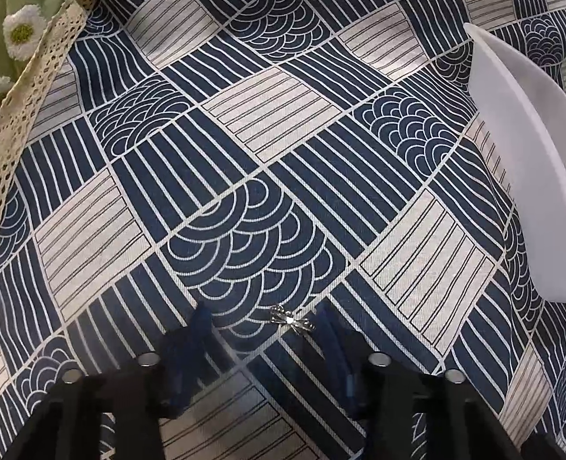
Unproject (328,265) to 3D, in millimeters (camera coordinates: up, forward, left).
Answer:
(-18, 133, -23)

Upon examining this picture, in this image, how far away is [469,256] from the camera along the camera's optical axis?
0.139 meters

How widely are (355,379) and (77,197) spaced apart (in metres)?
0.182

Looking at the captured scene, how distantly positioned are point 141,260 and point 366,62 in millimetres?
241

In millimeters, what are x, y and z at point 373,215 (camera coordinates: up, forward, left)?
(8, 145, -51)

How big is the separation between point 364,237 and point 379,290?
2.9cm

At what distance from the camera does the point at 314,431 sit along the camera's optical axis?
0.100 meters

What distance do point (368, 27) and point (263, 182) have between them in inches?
7.66

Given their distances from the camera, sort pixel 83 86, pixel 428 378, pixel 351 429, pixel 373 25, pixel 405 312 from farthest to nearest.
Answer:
pixel 373 25
pixel 83 86
pixel 405 312
pixel 351 429
pixel 428 378

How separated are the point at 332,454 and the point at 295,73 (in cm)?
24.9

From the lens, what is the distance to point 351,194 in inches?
5.86

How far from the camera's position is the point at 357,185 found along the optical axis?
0.497ft

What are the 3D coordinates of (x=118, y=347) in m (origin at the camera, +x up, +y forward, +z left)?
(-0.059, 0.107, 0.081)

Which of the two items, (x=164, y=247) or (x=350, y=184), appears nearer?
(x=164, y=247)

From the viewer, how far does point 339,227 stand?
0.141 metres

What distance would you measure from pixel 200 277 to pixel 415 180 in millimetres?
141

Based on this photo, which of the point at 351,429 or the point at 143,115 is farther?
the point at 143,115

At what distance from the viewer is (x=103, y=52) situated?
155 mm

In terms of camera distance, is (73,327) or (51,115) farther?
(51,115)

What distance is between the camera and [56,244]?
0.406 feet

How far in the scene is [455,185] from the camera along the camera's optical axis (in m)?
0.159

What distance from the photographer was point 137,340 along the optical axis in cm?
11.0

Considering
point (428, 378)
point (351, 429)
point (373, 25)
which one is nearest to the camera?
point (428, 378)
